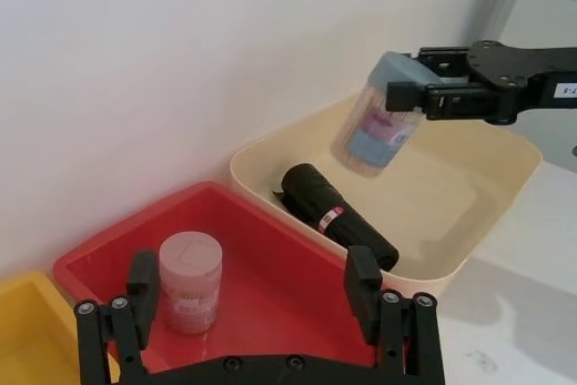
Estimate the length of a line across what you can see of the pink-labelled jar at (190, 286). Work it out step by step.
True size ≈ 9.0 cm
Edge pixels: (190, 231), (190, 334)
Size in the image = 334 - 231 = 103 px
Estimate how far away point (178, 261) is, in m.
0.34
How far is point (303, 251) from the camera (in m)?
0.38
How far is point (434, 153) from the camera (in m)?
0.64
